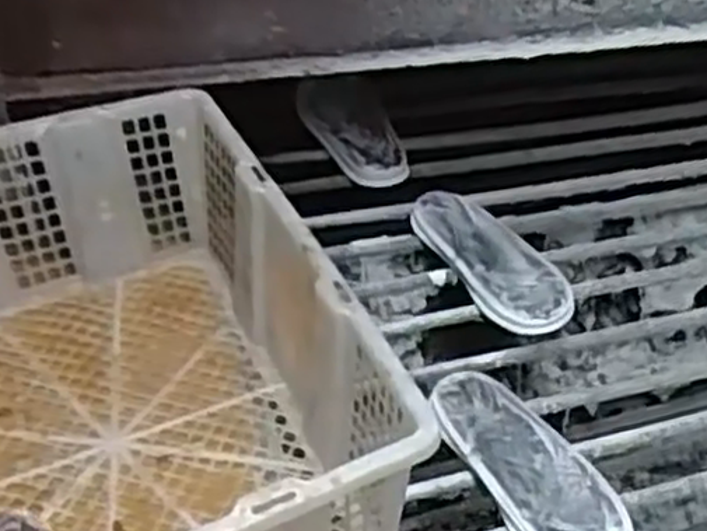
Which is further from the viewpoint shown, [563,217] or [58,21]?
[563,217]

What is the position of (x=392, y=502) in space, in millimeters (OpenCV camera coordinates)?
(29, 169, 708)

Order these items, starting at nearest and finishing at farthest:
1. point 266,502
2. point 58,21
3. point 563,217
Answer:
point 266,502, point 58,21, point 563,217

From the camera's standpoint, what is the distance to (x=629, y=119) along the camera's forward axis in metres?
1.393

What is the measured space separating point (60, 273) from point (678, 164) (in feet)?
2.555

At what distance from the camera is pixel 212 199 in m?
1.004

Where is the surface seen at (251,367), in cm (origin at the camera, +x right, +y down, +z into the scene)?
(-8.7, 9.2, 91.0)

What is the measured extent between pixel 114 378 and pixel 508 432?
0.348 m

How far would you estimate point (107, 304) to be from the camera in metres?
0.975

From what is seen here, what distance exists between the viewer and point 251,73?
996 millimetres

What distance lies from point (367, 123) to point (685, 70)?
52.9 centimetres

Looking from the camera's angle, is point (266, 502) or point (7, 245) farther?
point (7, 245)

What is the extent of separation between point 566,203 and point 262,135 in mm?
386

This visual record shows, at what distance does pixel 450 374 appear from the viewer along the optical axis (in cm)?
93.9

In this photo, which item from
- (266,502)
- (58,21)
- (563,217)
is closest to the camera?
(266,502)

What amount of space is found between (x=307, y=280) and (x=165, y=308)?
23.4cm

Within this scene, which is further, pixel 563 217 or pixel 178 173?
pixel 563 217

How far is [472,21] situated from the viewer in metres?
1.028

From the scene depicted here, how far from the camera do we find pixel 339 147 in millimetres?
1276

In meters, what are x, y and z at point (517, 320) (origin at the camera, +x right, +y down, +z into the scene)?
(0.168, 0.056, 1.001)

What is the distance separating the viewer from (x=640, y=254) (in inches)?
47.60

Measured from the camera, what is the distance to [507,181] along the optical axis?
1246 mm

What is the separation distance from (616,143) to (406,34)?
44.5cm
